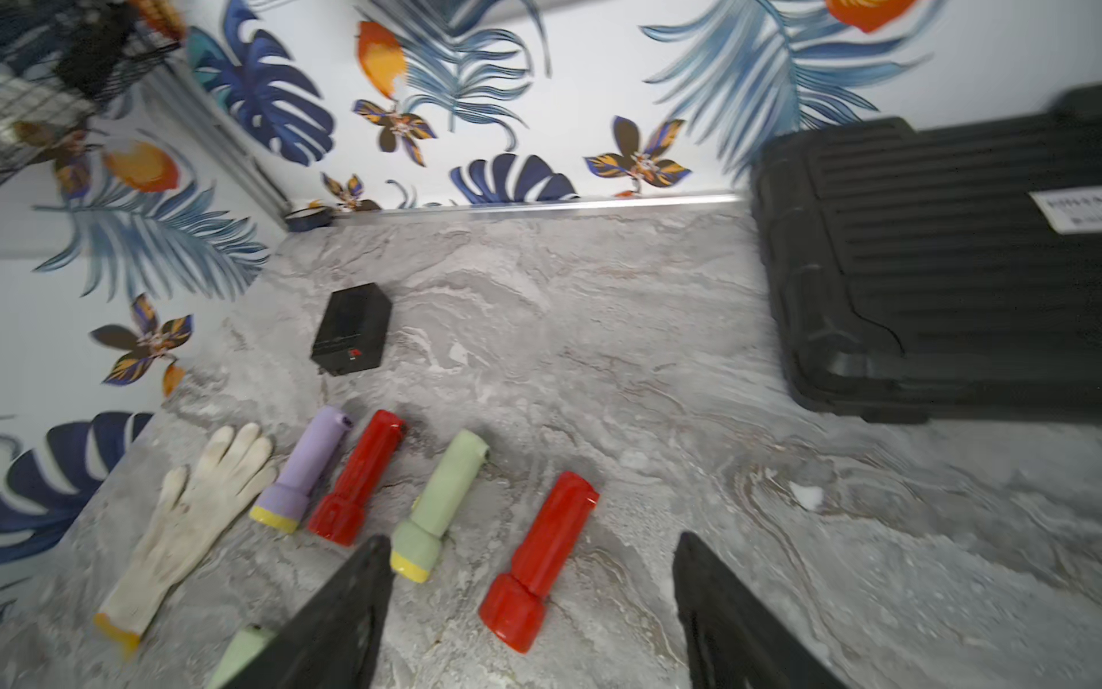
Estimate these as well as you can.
Of the black box at pixel column 350, row 340 and the black case at pixel column 935, row 302, the one sitting further away is the black box.
Measured from the camera, the red flashlight at pixel column 511, row 611 is 277 mm away.
The real width of the black box at pixel column 350, row 340 is roughly 80 mm.
Between the red flashlight at pixel column 511, row 611 and the black case at pixel column 935, row 302, the distance is 364 mm.
